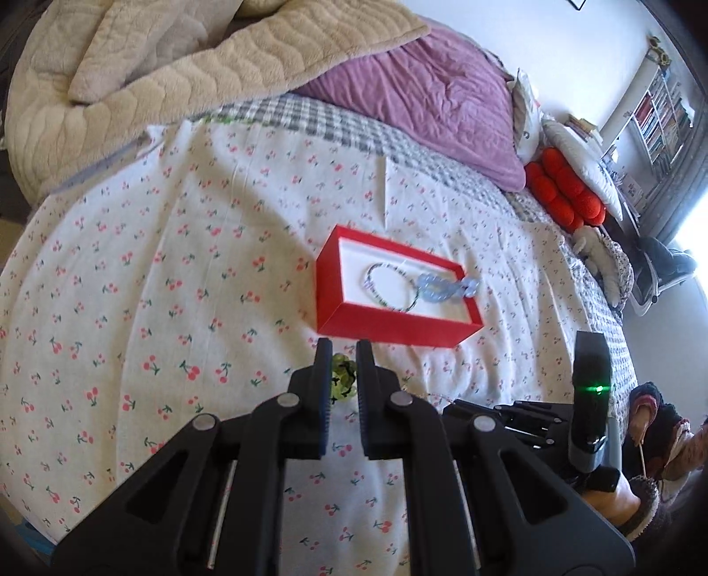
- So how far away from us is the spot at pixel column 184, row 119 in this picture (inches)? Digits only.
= 12.2
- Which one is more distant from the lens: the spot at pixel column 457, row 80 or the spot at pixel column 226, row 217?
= spot at pixel column 457, row 80
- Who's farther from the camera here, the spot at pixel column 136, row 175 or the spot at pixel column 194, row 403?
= spot at pixel column 136, row 175
